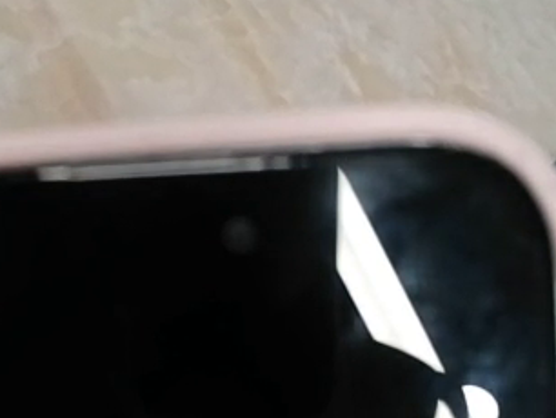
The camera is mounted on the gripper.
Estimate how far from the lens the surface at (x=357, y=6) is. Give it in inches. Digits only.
16.3
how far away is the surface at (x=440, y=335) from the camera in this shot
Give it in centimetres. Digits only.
7.5
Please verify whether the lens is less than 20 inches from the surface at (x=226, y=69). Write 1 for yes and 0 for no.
1
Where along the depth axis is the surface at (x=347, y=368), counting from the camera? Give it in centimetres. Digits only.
7.4
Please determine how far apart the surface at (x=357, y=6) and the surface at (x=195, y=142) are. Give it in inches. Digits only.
13.9
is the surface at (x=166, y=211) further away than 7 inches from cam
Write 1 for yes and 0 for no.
0
